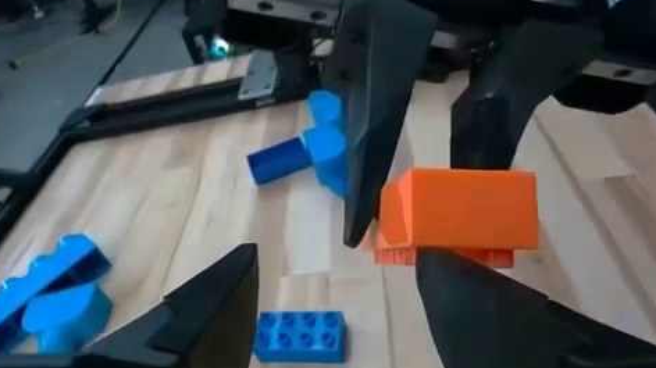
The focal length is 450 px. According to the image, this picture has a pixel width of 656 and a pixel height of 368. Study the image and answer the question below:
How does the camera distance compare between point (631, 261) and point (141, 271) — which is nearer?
point (631, 261)

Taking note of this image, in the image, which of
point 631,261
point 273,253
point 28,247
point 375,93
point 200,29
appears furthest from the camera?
point 200,29

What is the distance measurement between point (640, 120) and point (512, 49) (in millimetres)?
377

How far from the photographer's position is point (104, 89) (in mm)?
790

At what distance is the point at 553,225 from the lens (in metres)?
0.375

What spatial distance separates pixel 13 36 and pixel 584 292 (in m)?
5.046

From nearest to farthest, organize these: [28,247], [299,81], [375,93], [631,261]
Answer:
1. [375,93]
2. [631,261]
3. [28,247]
4. [299,81]

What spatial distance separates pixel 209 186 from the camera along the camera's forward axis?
20.09 inches

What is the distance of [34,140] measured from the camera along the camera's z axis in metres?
2.577

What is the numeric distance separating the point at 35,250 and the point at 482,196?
0.527 meters

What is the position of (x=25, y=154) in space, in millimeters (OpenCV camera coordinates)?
(-1755, -170, 2480)

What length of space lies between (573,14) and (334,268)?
0.892 ft

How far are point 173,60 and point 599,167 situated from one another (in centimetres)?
299.2

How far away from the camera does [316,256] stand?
40.0 cm

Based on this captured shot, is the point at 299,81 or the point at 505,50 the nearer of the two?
the point at 505,50

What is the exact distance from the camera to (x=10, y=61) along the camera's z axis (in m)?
3.736

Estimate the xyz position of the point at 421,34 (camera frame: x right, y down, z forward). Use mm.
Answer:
(29, -48, 145)

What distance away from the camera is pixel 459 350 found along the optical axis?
0.088 m

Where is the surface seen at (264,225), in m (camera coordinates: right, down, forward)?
(-0.064, 0.041, 0.444)

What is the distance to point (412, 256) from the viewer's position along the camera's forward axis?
118 mm

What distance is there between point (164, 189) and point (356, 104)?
1.364 feet

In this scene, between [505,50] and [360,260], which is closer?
[505,50]

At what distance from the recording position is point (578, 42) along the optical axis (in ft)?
0.497
